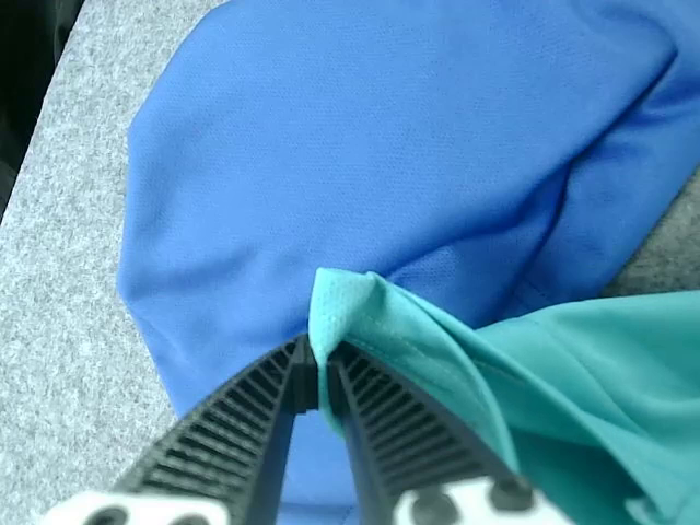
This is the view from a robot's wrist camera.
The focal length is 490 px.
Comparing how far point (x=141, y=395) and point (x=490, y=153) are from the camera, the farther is point (x=141, y=395).
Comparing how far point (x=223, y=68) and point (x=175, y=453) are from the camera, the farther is point (x=223, y=68).
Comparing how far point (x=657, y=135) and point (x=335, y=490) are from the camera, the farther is point (x=335, y=490).
